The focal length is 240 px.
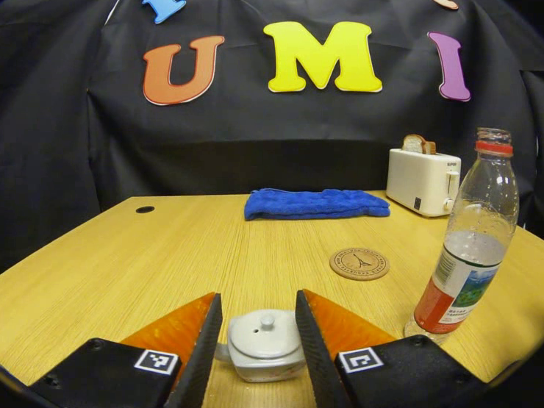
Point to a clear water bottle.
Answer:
(473, 240)

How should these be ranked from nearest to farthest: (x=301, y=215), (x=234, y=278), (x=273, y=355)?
1. (x=273, y=355)
2. (x=234, y=278)
3. (x=301, y=215)

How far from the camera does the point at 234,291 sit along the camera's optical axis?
264 millimetres

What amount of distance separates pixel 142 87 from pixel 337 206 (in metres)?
0.76

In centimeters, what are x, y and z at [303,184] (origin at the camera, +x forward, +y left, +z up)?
(67.3, -9.1, 6.3)

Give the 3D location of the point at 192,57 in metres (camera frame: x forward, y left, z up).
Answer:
(0.607, 0.257, 0.554)

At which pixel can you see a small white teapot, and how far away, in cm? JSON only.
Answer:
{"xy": [265, 346], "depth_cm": 10.9}

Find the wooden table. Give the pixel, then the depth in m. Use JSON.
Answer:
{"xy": [123, 276], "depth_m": 0.274}

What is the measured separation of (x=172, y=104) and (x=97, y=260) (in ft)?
1.90

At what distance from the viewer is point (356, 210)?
1.612 feet

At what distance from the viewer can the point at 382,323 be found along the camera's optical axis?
192mm

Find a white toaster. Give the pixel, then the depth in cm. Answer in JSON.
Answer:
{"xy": [423, 181], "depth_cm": 44.1}

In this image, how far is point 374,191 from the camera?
660mm

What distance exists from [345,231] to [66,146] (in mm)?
922

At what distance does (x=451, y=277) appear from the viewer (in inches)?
4.63

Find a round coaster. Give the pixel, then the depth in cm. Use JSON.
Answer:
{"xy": [359, 263], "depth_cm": 30.6}

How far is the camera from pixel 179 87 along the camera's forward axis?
24.77 inches

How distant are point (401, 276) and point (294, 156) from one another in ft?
1.55

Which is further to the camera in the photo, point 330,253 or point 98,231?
point 98,231

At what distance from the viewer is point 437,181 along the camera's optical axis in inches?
16.30

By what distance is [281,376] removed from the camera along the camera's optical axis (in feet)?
0.37

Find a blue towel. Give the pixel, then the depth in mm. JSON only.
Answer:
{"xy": [315, 203], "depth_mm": 524}

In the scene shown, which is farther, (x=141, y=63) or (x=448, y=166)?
(x=141, y=63)
